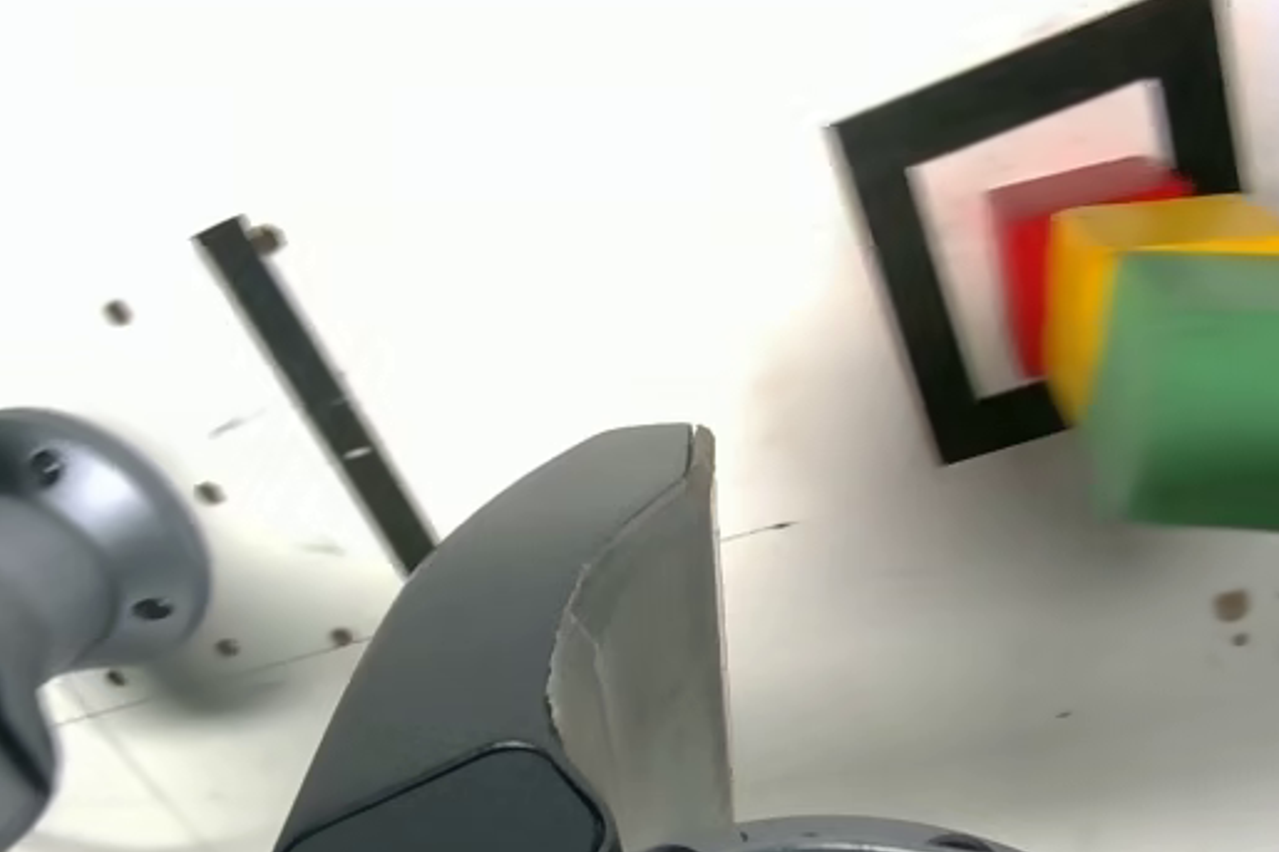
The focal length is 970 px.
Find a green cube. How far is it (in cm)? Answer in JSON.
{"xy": [1260, 376], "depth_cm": 15.2}
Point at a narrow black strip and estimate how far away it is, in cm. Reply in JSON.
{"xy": [294, 351], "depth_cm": 31.1}
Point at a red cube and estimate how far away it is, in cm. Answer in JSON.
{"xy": [1021, 207], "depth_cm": 23.7}
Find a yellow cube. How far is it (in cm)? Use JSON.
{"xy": [1225, 224], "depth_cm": 19.1}
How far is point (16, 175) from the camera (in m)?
0.294
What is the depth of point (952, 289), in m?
0.274
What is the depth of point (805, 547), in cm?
32.1
